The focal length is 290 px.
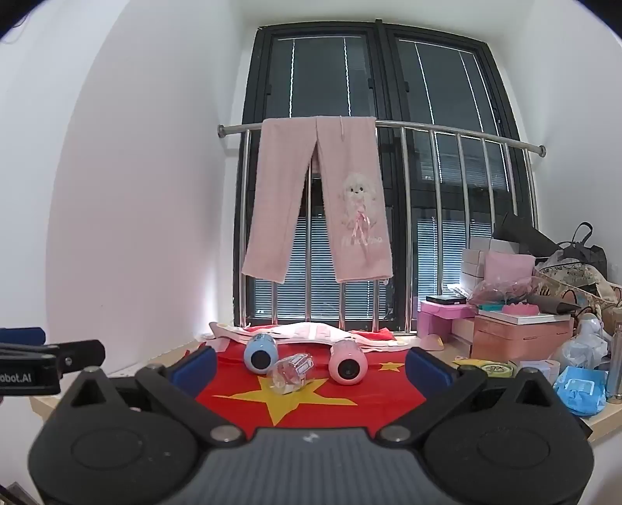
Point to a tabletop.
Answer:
(599, 425)

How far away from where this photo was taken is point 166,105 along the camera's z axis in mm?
661

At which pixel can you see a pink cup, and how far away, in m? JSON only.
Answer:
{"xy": [347, 363], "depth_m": 0.558}

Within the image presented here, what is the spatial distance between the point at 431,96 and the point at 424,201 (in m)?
0.632

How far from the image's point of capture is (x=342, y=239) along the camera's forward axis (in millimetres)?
992

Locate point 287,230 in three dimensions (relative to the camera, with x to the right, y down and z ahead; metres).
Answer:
(-0.093, -0.177, 1.010)

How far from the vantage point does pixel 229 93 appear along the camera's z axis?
3.716ft

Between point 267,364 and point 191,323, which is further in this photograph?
point 191,323

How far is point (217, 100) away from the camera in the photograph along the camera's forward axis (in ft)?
3.302

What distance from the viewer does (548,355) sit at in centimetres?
50.8

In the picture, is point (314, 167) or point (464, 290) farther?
point (314, 167)

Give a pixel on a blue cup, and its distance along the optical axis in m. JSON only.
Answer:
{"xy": [259, 354], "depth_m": 0.620}

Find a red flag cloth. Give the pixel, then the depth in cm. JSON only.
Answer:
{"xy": [311, 400], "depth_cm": 48.7}

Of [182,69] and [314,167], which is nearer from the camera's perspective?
[182,69]

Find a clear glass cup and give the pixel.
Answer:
(290, 373)

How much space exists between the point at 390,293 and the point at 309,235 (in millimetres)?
397

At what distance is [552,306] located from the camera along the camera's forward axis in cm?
50.7

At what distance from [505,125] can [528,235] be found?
777mm

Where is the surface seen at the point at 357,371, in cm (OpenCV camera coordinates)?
(8.6, 18.0, 55.6)

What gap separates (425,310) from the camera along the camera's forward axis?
98.0cm

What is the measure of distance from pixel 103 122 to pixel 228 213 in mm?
779

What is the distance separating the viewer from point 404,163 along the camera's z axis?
1.050 meters
